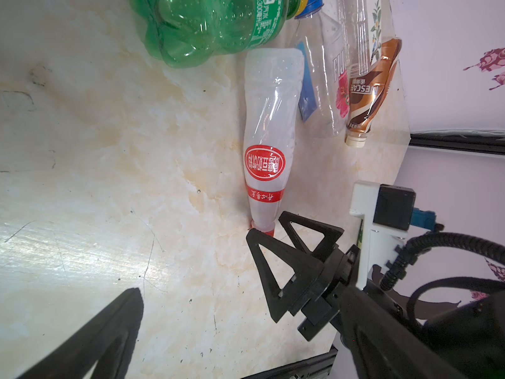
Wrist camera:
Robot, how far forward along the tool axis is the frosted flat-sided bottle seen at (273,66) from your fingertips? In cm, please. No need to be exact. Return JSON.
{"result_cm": 13}
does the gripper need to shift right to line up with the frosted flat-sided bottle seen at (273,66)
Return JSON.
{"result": true}
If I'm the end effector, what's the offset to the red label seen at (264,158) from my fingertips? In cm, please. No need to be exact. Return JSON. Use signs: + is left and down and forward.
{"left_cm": -3, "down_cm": -1, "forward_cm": 14}
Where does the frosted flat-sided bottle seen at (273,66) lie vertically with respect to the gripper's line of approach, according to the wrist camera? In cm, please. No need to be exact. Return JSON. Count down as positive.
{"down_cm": -9}
